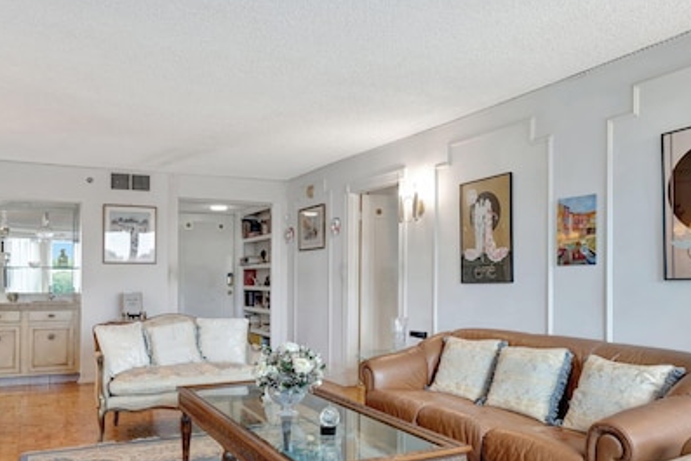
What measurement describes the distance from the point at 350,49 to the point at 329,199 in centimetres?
348

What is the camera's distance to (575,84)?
12.9 feet

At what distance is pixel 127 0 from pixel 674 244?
3.08m

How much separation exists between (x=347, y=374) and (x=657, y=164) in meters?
3.98

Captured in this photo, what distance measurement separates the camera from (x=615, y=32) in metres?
3.25

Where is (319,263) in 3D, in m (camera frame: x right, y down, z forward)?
(-0.33, 0.41, 6.96)

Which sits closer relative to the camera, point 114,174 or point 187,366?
point 187,366

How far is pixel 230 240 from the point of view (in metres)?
9.77

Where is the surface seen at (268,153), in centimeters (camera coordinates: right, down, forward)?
(-83, -80, 616)

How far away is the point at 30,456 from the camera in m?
3.61

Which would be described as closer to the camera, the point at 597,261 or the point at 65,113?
the point at 597,261

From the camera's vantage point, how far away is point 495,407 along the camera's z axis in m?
3.37

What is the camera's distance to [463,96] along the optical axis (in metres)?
4.31

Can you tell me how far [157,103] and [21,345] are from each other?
3830 millimetres

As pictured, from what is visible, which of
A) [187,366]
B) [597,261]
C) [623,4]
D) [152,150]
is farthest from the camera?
[152,150]

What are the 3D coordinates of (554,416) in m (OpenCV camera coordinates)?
(1.15, 1.04, 3.17)

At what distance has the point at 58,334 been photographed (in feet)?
21.6

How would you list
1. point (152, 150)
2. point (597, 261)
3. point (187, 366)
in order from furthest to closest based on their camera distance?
point (152, 150), point (187, 366), point (597, 261)

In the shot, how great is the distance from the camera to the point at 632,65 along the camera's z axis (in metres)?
3.58

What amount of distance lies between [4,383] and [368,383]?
477 cm

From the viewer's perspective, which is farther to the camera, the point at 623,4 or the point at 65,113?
the point at 65,113

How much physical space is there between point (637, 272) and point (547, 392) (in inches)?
35.1

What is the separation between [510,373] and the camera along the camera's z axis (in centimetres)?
345
